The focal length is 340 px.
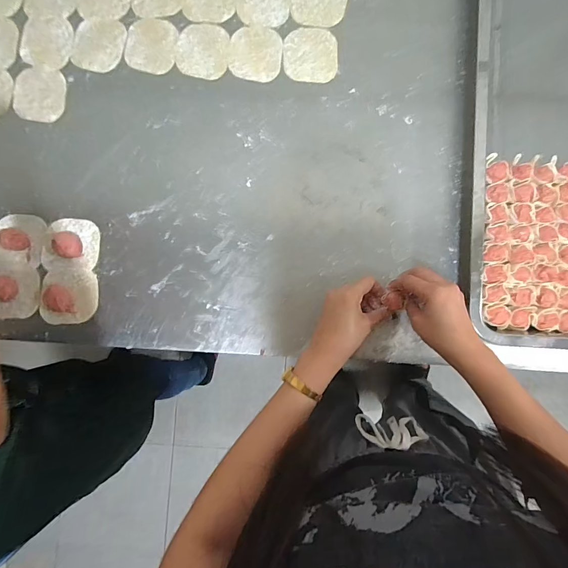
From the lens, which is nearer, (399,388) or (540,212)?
(540,212)

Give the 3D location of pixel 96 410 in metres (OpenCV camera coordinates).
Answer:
(-0.340, 0.234, 0.667)

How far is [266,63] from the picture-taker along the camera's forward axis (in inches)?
20.07

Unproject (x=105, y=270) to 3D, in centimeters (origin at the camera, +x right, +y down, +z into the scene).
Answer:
(-25.1, -2.0, 51.6)

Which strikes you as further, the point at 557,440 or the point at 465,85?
the point at 465,85

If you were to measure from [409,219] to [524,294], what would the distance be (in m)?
0.178

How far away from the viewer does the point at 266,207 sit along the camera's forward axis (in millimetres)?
495

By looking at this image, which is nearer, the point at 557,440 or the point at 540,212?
the point at 557,440

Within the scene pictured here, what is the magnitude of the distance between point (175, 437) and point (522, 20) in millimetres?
1499

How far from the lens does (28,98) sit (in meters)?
0.548

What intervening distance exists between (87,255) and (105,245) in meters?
0.027

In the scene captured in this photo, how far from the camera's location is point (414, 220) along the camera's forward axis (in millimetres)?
469

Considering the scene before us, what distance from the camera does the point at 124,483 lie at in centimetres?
129.2

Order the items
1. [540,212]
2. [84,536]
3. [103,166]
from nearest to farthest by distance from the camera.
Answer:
[540,212] < [103,166] < [84,536]

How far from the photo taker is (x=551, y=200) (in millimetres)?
416

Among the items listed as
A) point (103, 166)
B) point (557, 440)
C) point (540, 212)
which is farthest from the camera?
point (103, 166)

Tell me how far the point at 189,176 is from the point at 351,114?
0.252 m

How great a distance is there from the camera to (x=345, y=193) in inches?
19.06

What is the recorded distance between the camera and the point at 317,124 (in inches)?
19.49

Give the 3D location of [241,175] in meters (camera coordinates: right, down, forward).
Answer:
(-0.058, -0.156, 0.501)

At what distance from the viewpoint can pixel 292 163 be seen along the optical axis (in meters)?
0.495

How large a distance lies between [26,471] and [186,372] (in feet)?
1.793

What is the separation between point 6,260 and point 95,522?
1206 mm
